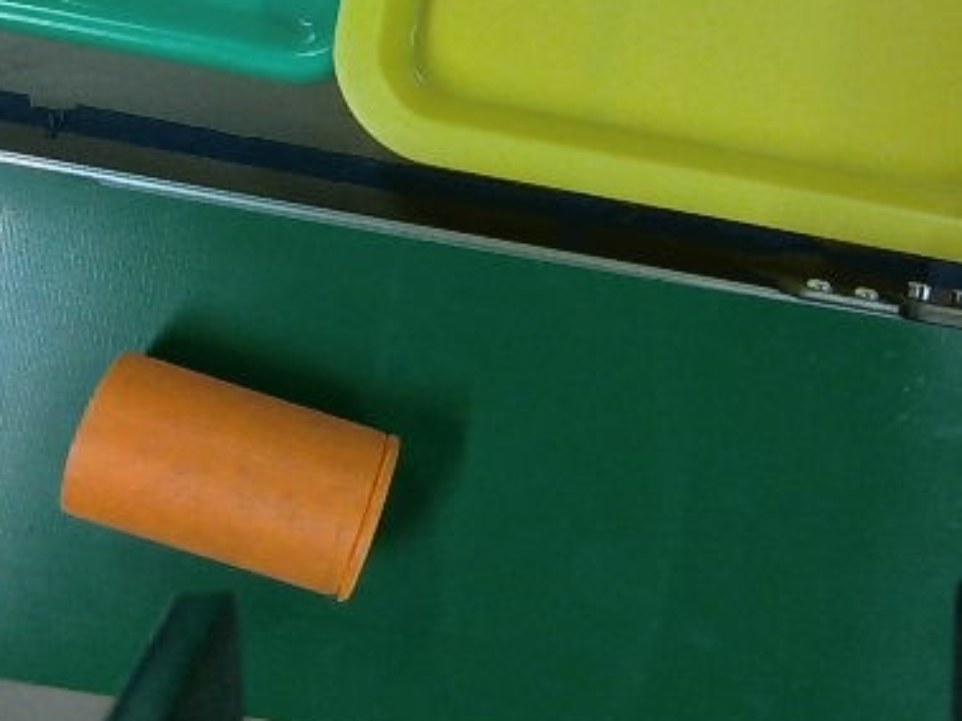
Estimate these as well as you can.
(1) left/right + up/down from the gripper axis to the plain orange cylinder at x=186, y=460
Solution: Left: 0.096 meters, down: 0.032 meters.
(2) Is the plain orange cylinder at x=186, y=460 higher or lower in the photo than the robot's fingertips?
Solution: Higher.
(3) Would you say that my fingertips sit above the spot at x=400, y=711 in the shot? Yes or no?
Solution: Yes.
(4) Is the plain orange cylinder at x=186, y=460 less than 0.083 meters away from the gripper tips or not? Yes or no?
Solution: No.
